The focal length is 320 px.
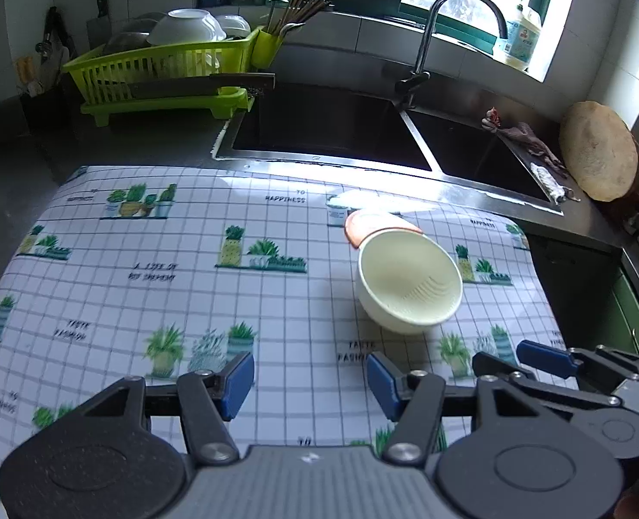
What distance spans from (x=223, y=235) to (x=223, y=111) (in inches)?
14.80

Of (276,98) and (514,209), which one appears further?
(276,98)

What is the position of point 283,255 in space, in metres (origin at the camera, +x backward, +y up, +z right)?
(-0.355, 0.005, -0.040)

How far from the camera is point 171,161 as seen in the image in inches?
19.25

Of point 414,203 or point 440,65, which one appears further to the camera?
point 440,65

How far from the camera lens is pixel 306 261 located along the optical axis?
356mm

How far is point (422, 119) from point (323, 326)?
72.6 cm

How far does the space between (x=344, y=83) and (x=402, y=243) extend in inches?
27.04

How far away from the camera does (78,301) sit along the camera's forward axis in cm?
27.2

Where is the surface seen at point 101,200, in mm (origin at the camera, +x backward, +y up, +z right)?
(-358, 86, -295)

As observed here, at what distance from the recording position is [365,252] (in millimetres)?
314

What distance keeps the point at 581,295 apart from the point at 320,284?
0.917 m

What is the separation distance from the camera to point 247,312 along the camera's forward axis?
0.307m

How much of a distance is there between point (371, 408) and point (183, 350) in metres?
0.180

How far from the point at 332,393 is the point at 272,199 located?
0.245 meters

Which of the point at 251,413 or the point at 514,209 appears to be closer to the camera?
the point at 251,413

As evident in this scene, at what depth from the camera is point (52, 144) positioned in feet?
1.689

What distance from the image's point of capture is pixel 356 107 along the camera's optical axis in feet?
2.624

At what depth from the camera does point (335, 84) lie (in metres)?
0.821

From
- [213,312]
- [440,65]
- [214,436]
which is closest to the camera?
[214,436]

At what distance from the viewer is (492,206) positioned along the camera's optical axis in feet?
1.777

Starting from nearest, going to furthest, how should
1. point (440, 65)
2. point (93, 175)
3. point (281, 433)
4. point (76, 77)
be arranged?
1. point (281, 433)
2. point (93, 175)
3. point (76, 77)
4. point (440, 65)

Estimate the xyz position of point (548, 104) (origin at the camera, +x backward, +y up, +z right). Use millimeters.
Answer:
(-806, 556, 795)
